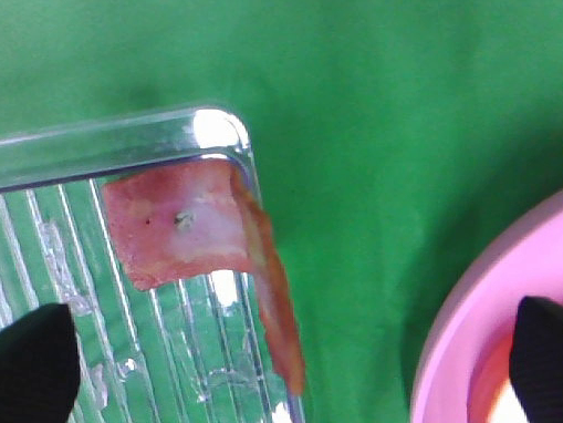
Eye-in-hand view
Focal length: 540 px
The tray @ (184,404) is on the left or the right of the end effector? left
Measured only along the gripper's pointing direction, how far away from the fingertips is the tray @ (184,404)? Roughly 75 mm.
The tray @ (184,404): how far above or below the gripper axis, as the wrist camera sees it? Moving 84 mm down aligns it.
